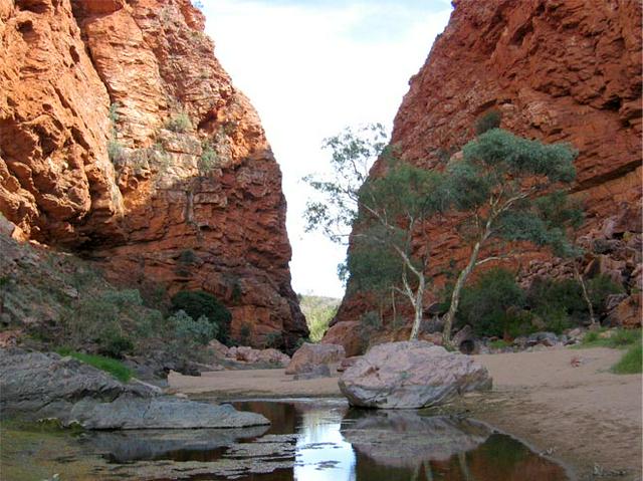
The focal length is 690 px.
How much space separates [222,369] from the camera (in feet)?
108

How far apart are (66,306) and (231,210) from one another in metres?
37.6

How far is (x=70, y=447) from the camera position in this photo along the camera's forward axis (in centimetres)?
826

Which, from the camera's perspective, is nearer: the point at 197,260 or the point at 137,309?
the point at 137,309

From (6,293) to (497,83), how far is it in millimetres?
36686

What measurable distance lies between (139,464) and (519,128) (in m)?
39.1

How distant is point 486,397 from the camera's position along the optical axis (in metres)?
12.1

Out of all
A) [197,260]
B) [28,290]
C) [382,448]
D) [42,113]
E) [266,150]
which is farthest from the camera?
[266,150]

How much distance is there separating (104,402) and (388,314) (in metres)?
37.0

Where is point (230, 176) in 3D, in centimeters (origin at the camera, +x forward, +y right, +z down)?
(6009, -792, -560)

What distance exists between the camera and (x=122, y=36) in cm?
5500

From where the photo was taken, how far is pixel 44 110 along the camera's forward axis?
41125 millimetres

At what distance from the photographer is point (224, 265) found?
5659 centimetres

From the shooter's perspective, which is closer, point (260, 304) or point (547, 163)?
point (547, 163)

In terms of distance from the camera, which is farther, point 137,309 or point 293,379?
point 137,309

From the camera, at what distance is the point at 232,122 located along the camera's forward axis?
61750 millimetres

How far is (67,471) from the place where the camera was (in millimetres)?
6582

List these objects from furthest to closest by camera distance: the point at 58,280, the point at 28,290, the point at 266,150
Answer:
the point at 266,150, the point at 58,280, the point at 28,290

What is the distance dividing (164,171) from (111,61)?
952 centimetres

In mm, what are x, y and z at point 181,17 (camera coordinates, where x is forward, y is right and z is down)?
(61875, -12578, -20016)

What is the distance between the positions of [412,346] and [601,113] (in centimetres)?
3161

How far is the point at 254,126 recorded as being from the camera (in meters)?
63.6

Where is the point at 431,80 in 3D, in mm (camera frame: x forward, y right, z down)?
(53188, 8487, -12323)
